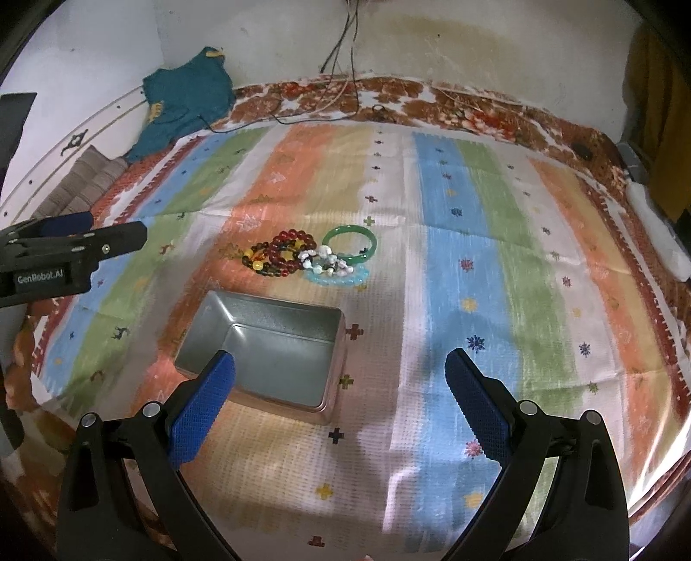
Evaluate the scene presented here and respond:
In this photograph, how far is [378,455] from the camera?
0.198m

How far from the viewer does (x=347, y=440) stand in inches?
8.29

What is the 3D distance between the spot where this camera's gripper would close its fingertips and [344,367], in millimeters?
143

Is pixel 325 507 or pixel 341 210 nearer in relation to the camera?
pixel 325 507

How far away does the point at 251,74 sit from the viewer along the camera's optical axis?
814 millimetres

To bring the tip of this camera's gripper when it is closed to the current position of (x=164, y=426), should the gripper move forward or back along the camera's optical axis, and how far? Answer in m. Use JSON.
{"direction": "back", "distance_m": 0.070}

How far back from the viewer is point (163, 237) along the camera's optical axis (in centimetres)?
38.9

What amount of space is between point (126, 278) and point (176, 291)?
5.36 inches

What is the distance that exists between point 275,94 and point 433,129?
0.586 meters

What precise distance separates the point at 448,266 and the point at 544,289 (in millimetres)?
161

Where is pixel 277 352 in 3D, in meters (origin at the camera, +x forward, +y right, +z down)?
(0.270, -0.072, 0.075)

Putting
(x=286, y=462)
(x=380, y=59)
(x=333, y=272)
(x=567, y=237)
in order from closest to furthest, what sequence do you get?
(x=286, y=462), (x=333, y=272), (x=567, y=237), (x=380, y=59)

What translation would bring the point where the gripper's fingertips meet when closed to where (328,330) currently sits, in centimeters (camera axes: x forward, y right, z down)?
(12.2, -1.7, 0.9)

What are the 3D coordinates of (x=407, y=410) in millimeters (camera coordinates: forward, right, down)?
(224, 59, 120)

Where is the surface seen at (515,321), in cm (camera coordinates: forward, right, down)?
(28.4, 21.6, 5.0)

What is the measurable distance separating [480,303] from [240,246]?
0.339 m

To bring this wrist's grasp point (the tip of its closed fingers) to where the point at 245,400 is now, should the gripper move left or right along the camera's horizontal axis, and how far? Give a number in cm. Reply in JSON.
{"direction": "left", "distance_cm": 8.7}

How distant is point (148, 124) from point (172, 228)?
69.5cm

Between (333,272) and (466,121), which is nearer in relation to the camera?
(333,272)

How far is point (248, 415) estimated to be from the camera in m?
0.227

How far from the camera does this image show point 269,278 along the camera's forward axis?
1.102 ft

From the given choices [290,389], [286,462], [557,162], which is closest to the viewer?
[286,462]

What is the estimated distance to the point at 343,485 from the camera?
180 mm

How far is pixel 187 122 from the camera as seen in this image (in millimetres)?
683

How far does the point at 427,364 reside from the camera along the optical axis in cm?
25.5

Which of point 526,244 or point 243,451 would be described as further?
point 526,244

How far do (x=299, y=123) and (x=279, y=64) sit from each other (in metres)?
0.475
